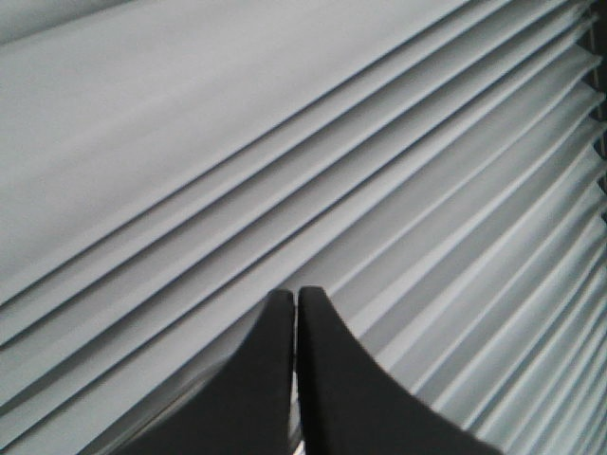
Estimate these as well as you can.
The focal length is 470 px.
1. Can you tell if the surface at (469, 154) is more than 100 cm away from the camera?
Yes
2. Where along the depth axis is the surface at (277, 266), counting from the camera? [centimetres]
102.1 cm
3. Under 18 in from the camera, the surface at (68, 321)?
No
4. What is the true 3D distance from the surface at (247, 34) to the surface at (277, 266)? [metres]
0.483 m
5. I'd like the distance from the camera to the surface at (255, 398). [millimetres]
70 mm
